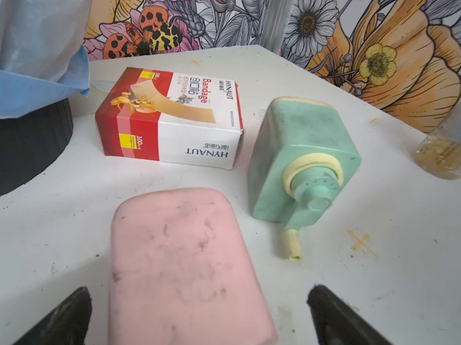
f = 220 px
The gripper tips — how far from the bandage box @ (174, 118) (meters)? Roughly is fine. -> 0.15
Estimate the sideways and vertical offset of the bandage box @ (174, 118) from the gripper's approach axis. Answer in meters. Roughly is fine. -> 0.03 left and 0.04 up
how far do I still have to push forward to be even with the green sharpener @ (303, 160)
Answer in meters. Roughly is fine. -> 0.07
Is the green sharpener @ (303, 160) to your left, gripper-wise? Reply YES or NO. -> NO
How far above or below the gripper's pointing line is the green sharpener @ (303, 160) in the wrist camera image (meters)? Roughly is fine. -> 0.03 up
